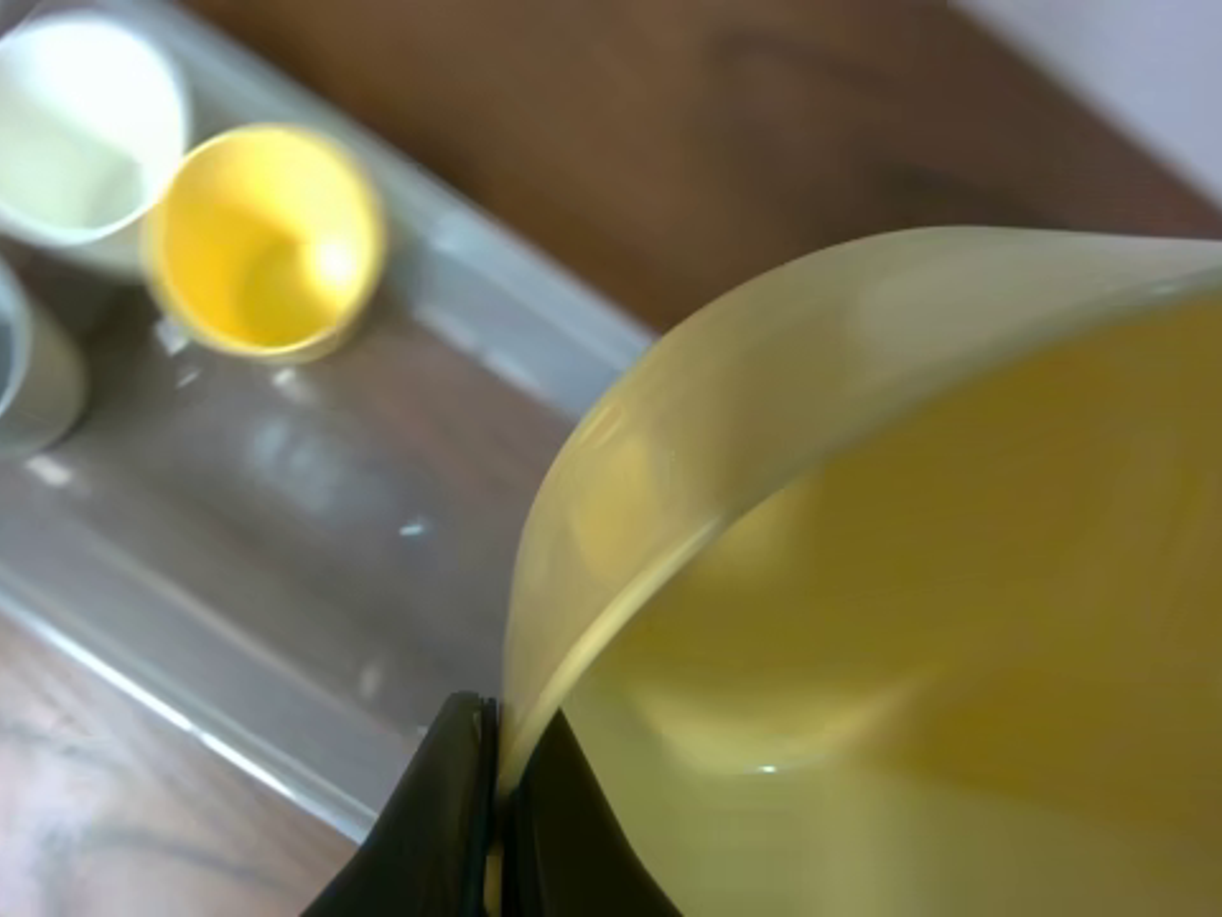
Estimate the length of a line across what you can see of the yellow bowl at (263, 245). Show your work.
Real size ≈ 7.5 cm
Opposite edges: (167, 191), (370, 292)
Size in the image = sqrt((370 - 167)^2 + (292 - 191)^2) = 227 px
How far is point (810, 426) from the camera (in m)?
0.067
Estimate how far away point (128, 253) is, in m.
0.280
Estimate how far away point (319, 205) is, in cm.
30.6
